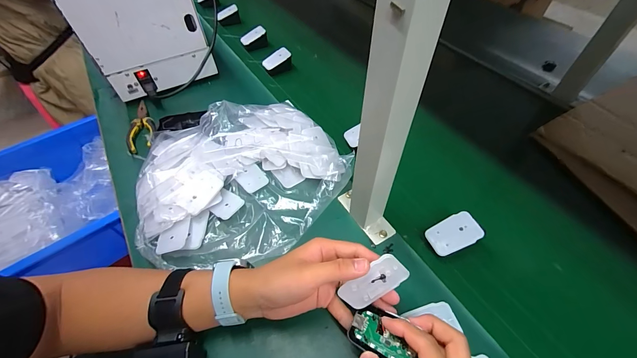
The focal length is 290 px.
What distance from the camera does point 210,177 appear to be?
0.449 m

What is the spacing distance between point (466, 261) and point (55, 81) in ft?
4.999

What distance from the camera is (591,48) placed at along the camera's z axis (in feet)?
1.791

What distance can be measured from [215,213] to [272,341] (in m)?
0.203

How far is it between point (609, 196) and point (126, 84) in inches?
35.88

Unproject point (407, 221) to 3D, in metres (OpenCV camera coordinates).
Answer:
(0.138, 0.067, 0.443)

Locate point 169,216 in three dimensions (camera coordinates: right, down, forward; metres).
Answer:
(-0.209, 0.053, 0.400)

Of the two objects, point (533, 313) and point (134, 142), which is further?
point (134, 142)

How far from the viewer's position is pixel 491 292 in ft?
1.252

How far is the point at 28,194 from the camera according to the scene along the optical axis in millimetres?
695

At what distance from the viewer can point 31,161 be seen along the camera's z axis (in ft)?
2.481

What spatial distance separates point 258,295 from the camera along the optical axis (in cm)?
29.0

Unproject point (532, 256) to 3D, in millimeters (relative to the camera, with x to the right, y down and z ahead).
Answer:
(309, 112, 411)

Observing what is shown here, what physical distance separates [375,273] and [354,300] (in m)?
0.041

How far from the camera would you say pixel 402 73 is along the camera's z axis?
9.18 inches

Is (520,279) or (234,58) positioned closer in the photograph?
(520,279)

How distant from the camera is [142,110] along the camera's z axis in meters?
0.594

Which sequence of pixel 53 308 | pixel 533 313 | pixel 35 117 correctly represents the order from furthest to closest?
pixel 35 117, pixel 533 313, pixel 53 308

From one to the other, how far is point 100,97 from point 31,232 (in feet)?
1.075

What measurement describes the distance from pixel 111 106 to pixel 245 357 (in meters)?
0.614

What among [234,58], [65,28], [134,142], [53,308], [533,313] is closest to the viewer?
[53,308]

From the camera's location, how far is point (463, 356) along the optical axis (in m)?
0.250

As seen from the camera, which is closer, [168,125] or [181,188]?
[181,188]
